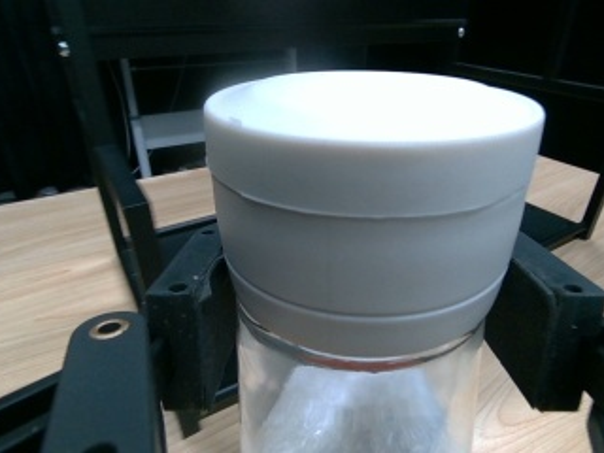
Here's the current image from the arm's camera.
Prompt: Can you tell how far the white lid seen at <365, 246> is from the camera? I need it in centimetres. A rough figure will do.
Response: 6

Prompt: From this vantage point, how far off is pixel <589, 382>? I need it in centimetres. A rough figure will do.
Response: 7

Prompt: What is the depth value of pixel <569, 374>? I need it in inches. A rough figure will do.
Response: 3

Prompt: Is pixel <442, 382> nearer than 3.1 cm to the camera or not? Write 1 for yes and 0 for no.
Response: 0

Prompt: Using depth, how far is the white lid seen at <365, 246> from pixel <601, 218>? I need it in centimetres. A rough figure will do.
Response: 47

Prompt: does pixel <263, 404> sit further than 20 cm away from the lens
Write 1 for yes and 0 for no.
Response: 0

